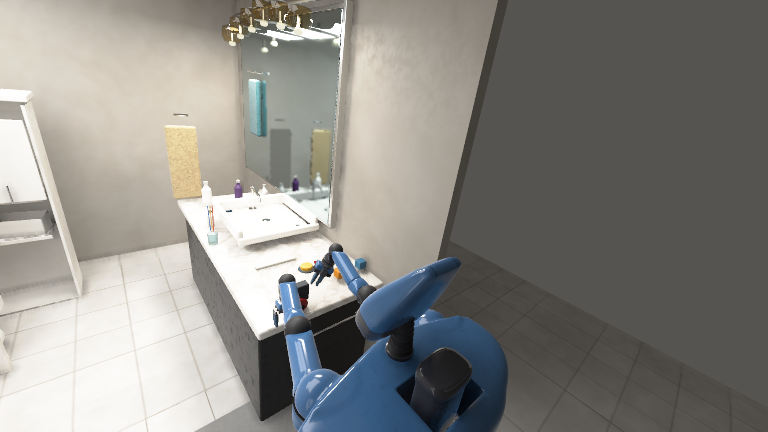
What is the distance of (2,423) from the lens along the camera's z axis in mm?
1610

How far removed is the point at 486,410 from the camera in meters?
0.714

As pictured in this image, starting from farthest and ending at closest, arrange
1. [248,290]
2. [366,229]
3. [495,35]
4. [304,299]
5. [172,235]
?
[172,235] → [366,229] → [248,290] → [304,299] → [495,35]

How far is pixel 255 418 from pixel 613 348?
3091 millimetres

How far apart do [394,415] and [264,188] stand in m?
2.521

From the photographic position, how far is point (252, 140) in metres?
3.069

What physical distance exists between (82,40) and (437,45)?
116.11 inches

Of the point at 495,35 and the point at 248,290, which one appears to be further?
the point at 248,290

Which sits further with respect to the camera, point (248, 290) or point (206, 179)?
point (206, 179)

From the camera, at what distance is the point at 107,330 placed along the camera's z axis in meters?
2.237

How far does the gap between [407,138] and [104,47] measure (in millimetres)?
2821

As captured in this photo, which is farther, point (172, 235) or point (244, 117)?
point (172, 235)

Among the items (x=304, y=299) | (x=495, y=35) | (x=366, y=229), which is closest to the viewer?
(x=495, y=35)

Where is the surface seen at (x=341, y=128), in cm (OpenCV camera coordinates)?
(-27.8, -57.2, 195.4)

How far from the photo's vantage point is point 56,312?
2325 mm

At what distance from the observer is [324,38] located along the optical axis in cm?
187.4

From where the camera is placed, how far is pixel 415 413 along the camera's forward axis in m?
0.678

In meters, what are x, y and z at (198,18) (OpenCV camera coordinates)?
(-1.757, -1.870, 2.832)

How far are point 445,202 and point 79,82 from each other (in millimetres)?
3187

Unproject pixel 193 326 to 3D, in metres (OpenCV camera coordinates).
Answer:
(-1.516, 0.879, 2.379)

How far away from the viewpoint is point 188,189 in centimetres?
261.2

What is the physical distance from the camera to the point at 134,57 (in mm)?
2645

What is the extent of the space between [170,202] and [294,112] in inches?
77.84
